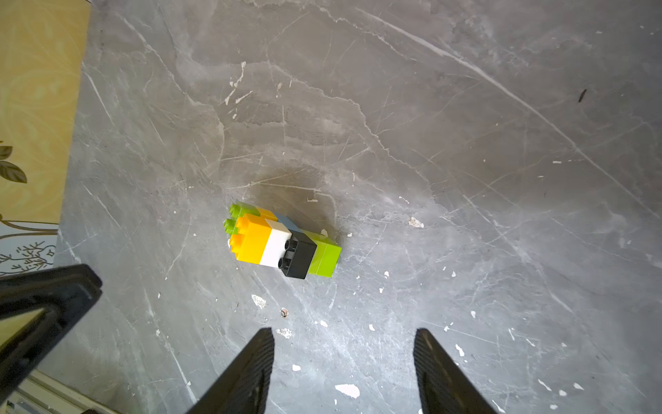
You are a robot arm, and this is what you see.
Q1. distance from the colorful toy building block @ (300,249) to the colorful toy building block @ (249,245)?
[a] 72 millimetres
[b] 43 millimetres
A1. [b] 43 millimetres

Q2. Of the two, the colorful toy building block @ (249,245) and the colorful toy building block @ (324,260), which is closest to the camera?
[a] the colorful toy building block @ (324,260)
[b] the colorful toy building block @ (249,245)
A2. [b] the colorful toy building block @ (249,245)

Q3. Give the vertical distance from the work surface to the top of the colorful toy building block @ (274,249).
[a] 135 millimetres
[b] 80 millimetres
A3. [b] 80 millimetres

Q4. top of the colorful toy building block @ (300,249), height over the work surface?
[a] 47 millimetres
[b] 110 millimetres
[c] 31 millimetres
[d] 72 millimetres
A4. [d] 72 millimetres

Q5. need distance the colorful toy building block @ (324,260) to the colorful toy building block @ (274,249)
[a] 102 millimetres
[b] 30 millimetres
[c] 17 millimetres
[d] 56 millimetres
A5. [d] 56 millimetres

